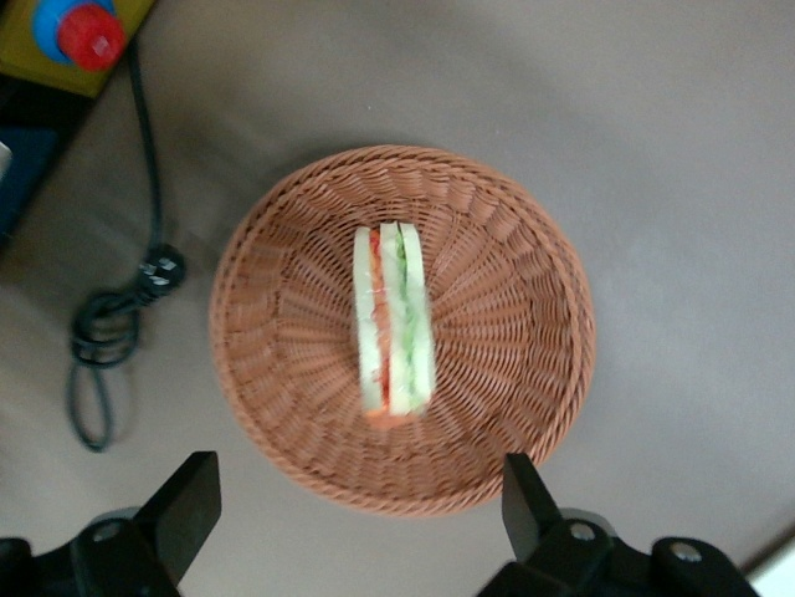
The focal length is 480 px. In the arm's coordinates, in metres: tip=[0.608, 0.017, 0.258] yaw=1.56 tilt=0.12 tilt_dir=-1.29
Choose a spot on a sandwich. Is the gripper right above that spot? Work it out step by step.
Sandwich: pixel (391, 320)
Where the gripper would land: (407, 339)
Gap right in the image ≈ -0.011 m
Gap up in the image ≈ 0.010 m
Image right, in the arm's axes = (cos(yaw), sin(yaw)) = (cos(1.56), sin(1.56)) = (0.011, 1.000)
Image up, in the arm's axes = (-sin(yaw), cos(yaw)) = (-1.000, 0.011)
Move = gap right × image right + gap up × image up = -0.011 × (0.011, 1.000) + 0.010 × (-1.000, 0.011) = (-0.010, -0.011) m
New position = tip + move = (0.608, 0.017) + (-0.010, -0.011) = (0.598, 0.006) m
Distance to move = √((-0.010)² + (-0.011)²) = 0.015 m
Lined up (within 0.02 m)? 0.015 < 0.02, so yes
